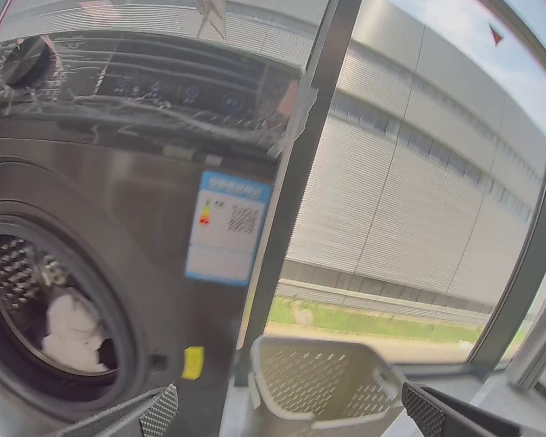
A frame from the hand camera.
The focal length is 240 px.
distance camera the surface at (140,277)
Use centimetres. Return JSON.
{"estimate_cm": 23.8}
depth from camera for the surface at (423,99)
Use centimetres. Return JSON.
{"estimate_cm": 79.6}
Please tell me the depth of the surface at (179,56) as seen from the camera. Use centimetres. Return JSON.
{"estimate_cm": 20.8}
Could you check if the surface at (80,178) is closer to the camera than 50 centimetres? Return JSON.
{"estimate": true}
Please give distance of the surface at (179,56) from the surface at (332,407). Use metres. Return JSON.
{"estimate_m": 0.923}
